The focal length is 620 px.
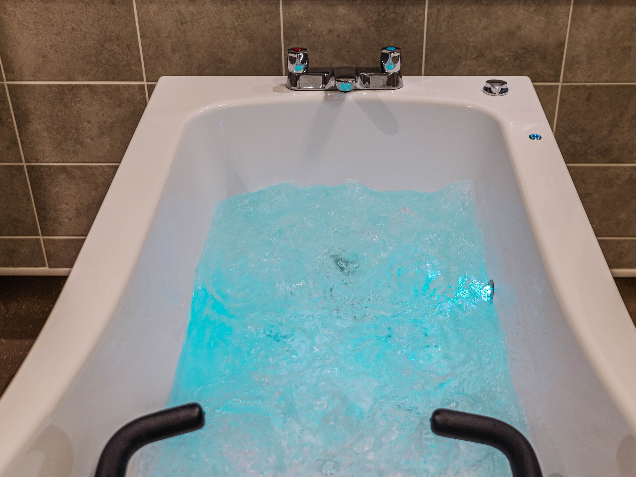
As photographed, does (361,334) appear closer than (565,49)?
Yes

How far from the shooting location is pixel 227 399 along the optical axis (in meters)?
0.90

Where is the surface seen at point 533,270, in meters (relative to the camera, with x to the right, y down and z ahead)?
(0.32, 0.05, 0.92)

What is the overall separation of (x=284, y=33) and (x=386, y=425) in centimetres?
95

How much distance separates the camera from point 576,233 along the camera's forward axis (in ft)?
2.95

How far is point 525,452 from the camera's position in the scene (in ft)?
2.41

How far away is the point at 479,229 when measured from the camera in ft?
4.01

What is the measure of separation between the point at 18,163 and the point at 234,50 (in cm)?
65

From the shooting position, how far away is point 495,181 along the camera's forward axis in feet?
3.95

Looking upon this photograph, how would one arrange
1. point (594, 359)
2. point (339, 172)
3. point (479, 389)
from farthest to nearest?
1. point (339, 172)
2. point (479, 389)
3. point (594, 359)

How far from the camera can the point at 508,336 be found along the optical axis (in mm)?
1002

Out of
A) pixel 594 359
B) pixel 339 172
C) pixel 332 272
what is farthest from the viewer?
pixel 339 172

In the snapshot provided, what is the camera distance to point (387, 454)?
32.5 inches

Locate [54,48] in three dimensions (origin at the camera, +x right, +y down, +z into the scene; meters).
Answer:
(-0.62, -0.45, 1.46)

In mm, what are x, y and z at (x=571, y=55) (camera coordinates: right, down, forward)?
(589, -425, 1427)

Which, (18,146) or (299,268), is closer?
(299,268)

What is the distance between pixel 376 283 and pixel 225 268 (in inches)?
10.8

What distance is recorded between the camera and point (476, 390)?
923 millimetres

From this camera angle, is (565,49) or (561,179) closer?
(561,179)

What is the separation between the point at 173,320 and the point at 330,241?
34cm

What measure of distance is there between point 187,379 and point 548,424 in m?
0.53

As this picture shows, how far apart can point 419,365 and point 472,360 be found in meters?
0.08

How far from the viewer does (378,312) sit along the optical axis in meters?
1.06
